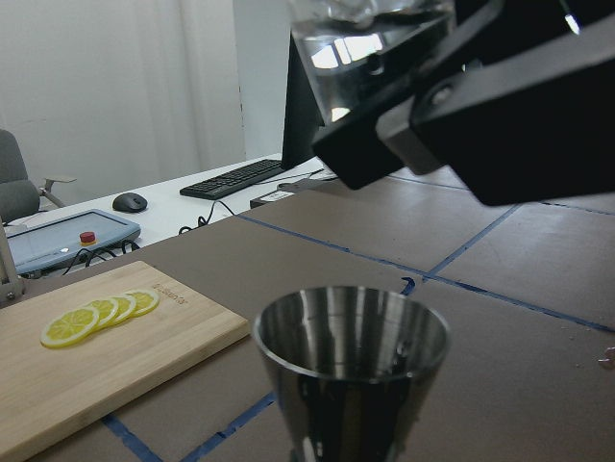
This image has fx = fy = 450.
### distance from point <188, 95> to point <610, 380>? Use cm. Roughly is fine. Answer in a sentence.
The direct distance between point <188, 95> and point <610, 380> works out to 256 centimeters.

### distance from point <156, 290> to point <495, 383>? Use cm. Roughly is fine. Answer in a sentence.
The direct distance between point <156, 290> and point <495, 383> works out to 38 centimeters.

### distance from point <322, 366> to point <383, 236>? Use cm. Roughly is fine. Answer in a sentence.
The direct distance between point <322, 366> and point <383, 236> works out to 60 centimeters.

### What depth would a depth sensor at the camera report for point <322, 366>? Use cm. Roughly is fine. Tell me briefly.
The distance from the camera to point <322, 366> is 14 centimeters.

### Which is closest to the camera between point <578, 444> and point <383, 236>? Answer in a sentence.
Of point <578, 444> and point <383, 236>, the camera is closer to point <578, 444>.

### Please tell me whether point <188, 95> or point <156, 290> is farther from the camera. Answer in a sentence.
Depth comparison of point <188, 95> and point <156, 290>: the farther is point <188, 95>.

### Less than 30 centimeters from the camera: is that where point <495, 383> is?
nope

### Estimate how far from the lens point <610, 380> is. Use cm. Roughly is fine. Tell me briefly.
The camera depth at point <610, 380> is 39 centimeters.

